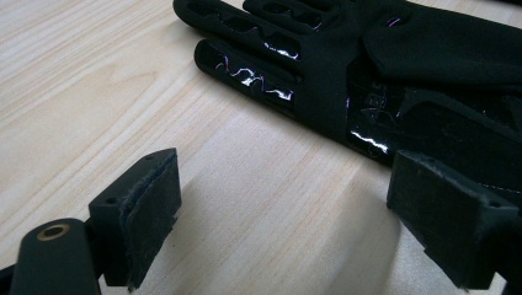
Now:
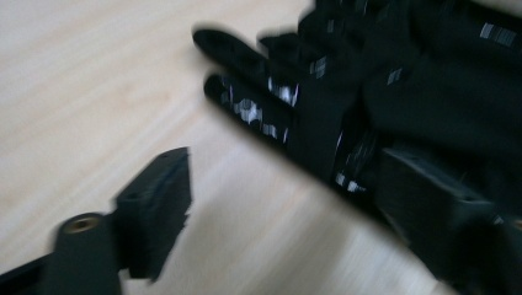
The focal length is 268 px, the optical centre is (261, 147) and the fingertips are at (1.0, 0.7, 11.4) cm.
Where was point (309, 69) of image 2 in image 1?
[305, 28]
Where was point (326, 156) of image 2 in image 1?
[337, 115]
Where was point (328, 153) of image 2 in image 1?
[338, 111]
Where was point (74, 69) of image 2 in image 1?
[51, 54]
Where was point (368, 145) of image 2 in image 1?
[379, 95]
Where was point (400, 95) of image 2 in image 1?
[404, 41]
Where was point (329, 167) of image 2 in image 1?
[342, 127]
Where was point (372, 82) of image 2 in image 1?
[372, 32]
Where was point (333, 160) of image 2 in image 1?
[346, 118]
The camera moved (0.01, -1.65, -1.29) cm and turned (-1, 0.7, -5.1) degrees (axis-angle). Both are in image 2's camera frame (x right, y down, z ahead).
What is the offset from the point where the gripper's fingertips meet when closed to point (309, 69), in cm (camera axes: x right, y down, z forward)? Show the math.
In image 1: (305, 28)
Lens distortion: small
Corrected for the turn = (305, 28) rotated by (1, -0.7, 5.1) degrees = (313, 27)
Shift in y = 27 - 69 = -42 px
Pixels from centre = 27 - 147 = -120 px
Depth = (focal length · move down - pixels from centre · move ahead) / shift = (268 · (-1.65) - (-120) · (-1.29)) / (-42) = (-442.2 - 154.8) / (-42) = -597 / (-42) = 14.2 cm
Right of the camera = (x - centre x) · depth / focal length = (309 - 261) · 14.2 / 268 = 2.5 cm
Down from the camera = (y - centre y) · depth / focal length = (69 - 147) · 14.2 / 268 = -4.1 cm
From the fingertips = (right, down, depth) - fingertips = (2.5, -4.1, 14.2) - (1.0, 0.7, 11.4) = (1.5, -4.8, 2.8) cm
Between the fingers? no
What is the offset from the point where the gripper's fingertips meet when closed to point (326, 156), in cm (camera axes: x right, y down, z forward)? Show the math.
In image 1: (337, 115)
Lens distortion: small
Corrected for the turn = (337, 115) rotated by (1, -0.7, 5.1) degrees = (336, 117)
Shift in y = 117 - 156 = -39 px
Pixels from centre = 117 - 147 = -30 px
Depth = (focal length · move down - pixels from centre · move ahead) / shift = (268 · (-1.65) - (-30) · (-1.29)) / (-39) = (-442.2 - 38.7) / (-39) = -480.9 / (-39) = 12.3 cm
Right of the camera = (x - centre x) · depth / focal length = (326 - 261) · 12.3 / 268 = 3.0 cm
Down from the camera = (y - centre y) · depth / focal length = (156 - 147) · 12.3 / 268 = 0.4 cm
From the fingertips = (right, down, depth) - fingertips = (3.0, 0.4, 12.3) - (1.0, 0.7, 11.4) = (2.0, -0.3, 0.9) cm
Between the fingers? maybe
